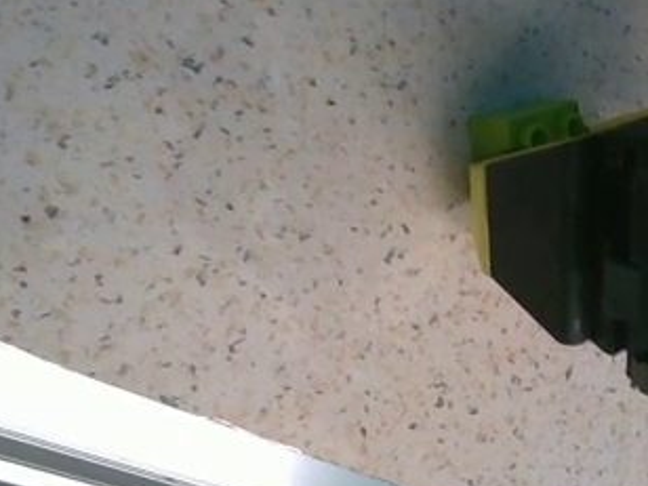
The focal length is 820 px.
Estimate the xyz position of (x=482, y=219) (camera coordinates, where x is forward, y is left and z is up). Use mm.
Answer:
(238, -47, 7)

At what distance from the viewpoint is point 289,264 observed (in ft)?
0.806

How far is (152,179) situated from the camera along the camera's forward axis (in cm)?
22.3

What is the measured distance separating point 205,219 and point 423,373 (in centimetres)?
9.6

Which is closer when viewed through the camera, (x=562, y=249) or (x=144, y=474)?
(x=562, y=249)

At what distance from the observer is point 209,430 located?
0.243m

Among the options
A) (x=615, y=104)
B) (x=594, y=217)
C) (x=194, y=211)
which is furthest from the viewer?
(x=615, y=104)

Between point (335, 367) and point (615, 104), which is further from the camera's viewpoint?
point (615, 104)

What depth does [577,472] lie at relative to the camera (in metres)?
0.323

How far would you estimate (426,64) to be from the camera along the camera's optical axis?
25.9 centimetres

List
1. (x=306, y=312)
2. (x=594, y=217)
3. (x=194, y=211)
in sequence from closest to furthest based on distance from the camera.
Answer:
(x=594, y=217) → (x=194, y=211) → (x=306, y=312)

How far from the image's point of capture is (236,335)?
0.241 m

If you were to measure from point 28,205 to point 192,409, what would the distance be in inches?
2.88

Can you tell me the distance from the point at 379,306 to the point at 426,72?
0.248 ft

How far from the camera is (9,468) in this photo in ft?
0.720

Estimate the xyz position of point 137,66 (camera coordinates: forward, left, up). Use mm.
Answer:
(216, 48, 45)

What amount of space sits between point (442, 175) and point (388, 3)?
0.057 metres

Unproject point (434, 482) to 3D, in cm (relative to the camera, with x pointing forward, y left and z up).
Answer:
(28.7, -4.0, -8.6)

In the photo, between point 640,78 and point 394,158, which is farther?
point 640,78

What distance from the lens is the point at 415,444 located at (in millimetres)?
280

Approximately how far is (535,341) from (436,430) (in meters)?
0.052

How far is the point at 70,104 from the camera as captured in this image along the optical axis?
0.210 metres

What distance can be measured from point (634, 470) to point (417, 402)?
0.418 feet
